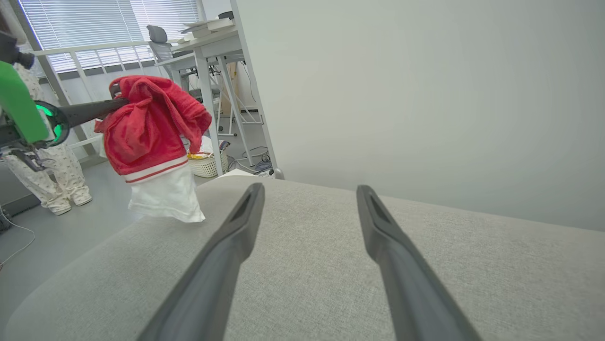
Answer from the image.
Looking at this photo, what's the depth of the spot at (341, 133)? Roughly 0.661 metres
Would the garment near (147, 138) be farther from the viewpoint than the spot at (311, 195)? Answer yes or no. No
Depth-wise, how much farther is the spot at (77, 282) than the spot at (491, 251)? Roughly 0.092 metres
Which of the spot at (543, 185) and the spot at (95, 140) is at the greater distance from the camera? The spot at (95, 140)
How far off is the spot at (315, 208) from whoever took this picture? Roughly 0.414 metres
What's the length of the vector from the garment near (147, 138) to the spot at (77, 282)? Roughly 0.275 metres
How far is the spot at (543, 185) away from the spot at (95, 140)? Roughly 3.242 metres
